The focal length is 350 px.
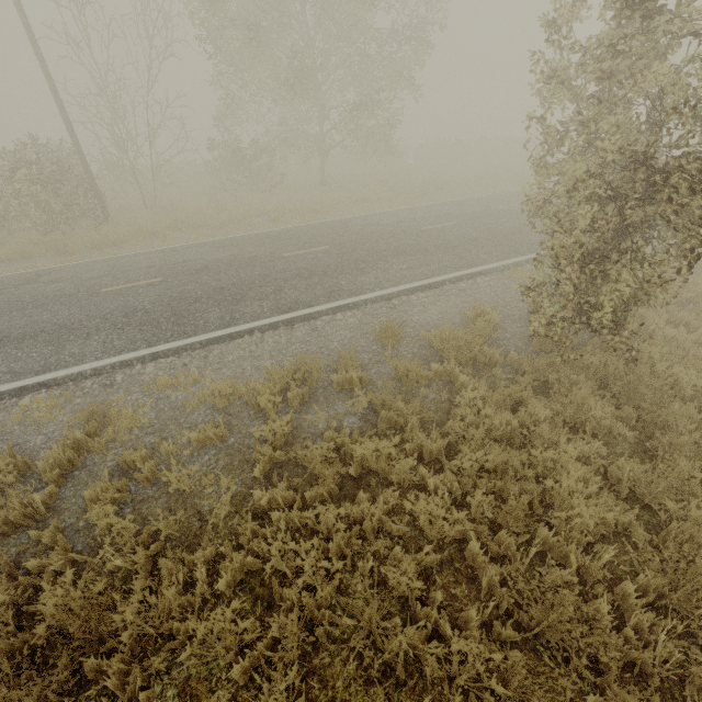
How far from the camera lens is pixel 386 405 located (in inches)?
203

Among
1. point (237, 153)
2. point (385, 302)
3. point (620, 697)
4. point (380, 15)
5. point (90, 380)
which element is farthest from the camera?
point (380, 15)

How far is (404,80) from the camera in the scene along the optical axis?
16.6 m

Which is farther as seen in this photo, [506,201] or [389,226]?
[506,201]

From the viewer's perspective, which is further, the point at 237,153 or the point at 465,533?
the point at 237,153

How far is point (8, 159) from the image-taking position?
571 inches

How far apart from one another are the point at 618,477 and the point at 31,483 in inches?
300

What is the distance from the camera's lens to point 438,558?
3.73 metres

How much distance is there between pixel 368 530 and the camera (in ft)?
12.6

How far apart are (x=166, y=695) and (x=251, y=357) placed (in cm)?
481

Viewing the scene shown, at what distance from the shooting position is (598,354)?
5.59 m

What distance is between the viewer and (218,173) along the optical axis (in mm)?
20844

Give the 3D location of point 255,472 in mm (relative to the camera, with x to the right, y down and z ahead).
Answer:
(-1213, 1532, 4438)

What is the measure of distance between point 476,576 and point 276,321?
5826 mm

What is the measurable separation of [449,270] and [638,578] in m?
7.51

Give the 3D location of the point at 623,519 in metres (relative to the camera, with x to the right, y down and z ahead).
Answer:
(3.00, 1.86, 3.87)

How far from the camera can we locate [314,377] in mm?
5883

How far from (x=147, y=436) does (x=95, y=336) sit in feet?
11.6

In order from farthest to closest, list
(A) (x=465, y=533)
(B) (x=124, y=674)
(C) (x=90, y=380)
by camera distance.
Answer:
(C) (x=90, y=380) → (A) (x=465, y=533) → (B) (x=124, y=674)

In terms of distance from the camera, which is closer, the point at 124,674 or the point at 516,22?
the point at 124,674

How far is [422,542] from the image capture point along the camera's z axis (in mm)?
3986

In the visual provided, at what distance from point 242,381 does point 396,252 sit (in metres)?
6.51

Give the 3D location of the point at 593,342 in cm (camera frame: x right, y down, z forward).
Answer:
(451, -15, 652)
